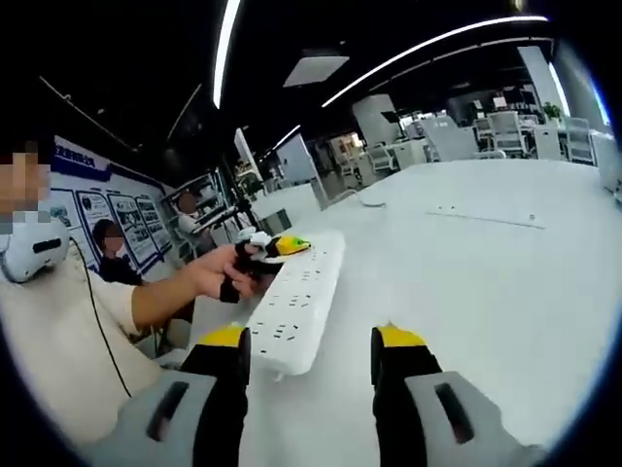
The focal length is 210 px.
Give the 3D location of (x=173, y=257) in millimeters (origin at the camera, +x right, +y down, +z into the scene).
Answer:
(-2829, 422, 3536)

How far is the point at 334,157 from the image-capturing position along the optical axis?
216.57 inches

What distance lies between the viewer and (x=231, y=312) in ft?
1.19

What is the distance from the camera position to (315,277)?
22.2cm

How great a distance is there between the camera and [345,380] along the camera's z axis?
16.3 cm

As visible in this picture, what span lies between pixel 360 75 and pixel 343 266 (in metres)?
4.89

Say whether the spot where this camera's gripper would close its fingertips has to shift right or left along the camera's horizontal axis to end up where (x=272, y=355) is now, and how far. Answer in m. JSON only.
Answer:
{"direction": "left", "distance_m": 0.040}

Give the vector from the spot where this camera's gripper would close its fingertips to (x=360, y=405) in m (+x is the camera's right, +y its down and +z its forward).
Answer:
(0.032, 0.093, 0.003)

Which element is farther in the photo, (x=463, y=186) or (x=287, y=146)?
(x=287, y=146)

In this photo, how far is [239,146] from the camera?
10.477 feet

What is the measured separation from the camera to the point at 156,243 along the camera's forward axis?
9.669ft

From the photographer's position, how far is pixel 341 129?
5355 millimetres

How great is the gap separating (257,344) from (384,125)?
670.9 centimetres

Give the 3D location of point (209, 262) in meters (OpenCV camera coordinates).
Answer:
(-0.174, 0.044, 0.322)

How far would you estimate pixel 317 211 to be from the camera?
230.6 cm

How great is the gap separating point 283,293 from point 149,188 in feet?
17.00

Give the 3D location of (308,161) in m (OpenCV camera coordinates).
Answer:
(-0.025, -0.933, 2.404)

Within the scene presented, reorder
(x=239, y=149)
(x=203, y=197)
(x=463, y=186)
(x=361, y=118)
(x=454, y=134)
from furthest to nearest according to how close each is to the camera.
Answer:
(x=361, y=118), (x=203, y=197), (x=239, y=149), (x=454, y=134), (x=463, y=186)

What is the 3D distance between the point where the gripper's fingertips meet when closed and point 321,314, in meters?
0.05

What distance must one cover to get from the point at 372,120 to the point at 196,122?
19.564ft

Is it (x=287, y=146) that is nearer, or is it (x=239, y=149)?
(x=287, y=146)

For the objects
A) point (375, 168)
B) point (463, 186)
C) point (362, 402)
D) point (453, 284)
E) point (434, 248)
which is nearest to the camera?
point (362, 402)

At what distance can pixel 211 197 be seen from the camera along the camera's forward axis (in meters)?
4.57

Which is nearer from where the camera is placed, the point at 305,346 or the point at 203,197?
the point at 305,346

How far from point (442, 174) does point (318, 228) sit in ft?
1.79

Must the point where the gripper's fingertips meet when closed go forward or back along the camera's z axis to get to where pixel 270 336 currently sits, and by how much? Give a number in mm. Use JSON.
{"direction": "forward", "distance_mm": 27}

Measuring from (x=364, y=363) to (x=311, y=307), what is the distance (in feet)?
0.27
